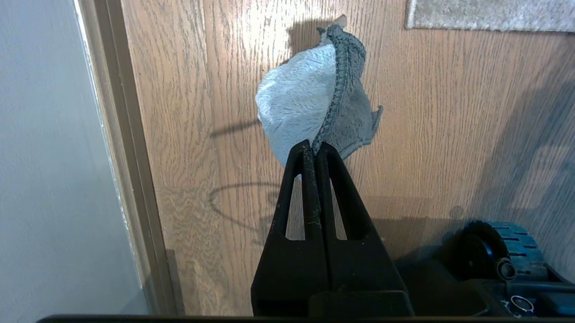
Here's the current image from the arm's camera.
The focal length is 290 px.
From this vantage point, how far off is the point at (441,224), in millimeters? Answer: about 544 millimeters
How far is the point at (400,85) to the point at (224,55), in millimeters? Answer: about 270 millimeters
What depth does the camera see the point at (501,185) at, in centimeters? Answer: about 50.7 centimeters
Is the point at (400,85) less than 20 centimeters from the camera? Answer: no
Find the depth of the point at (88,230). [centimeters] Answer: about 39.2 centimeters
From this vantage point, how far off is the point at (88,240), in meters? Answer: about 0.394 meters
